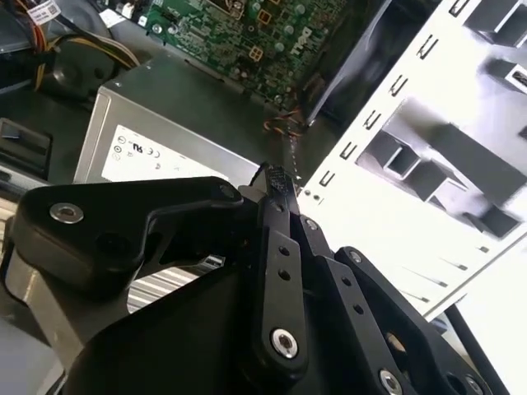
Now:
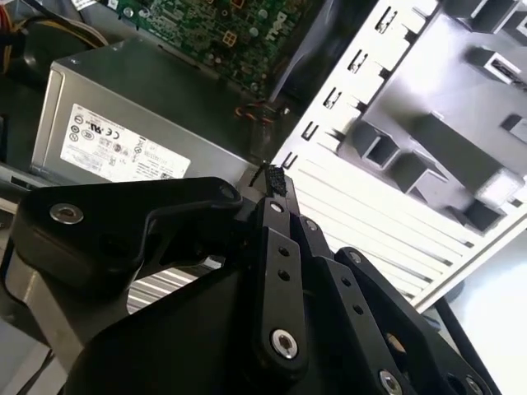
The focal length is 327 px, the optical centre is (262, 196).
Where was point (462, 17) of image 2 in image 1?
[484, 31]
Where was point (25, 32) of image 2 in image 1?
[57, 50]
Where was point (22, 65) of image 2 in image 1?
[52, 80]
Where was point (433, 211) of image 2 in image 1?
[451, 218]
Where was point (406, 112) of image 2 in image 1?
[425, 122]
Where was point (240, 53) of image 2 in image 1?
[265, 67]
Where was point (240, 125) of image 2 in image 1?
[270, 140]
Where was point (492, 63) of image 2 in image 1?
[514, 75]
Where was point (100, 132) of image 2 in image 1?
[141, 151]
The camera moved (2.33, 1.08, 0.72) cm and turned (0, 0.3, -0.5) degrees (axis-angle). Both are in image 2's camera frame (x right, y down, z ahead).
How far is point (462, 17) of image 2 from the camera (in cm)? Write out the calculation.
Same point in image 1: (484, 31)
Lens distortion: small
Without the rotation = (484, 31) rotated by (0, -0.3, 0.5) degrees = (483, 34)
Disparity in x = 483 − 462 = 21 px
Pixels from centre = 483 − 262 = 221 px
Depth = (focal length × move right − pixels from centre × move ahead) ÷ disparity = (327 × 2.33 − 221 × 0.72) ÷ 21 = (761.91 − 159.12) ÷ 21 = 602.79 ÷ 21 = 28.7 cm
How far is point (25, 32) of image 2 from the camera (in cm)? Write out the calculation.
Same point in image 1: (57, 50)
Lens distortion: small
Without the rotation = (57, 50) rotated by (0, -0.3, 0.5) degrees = (56, 48)
Disparity in x = 56 − 25 = 31 px
Pixels from centre = 56 − 262 = -206 px
Depth = (focal length × move right − pixels from centre × move ahead) ÷ disparity = (327 × 2.33 − (-206) × 0.72) ÷ 31 = (761.91 − (-148.32)) ÷ 31 = 910.23 ÷ 31 = 29.4 cm
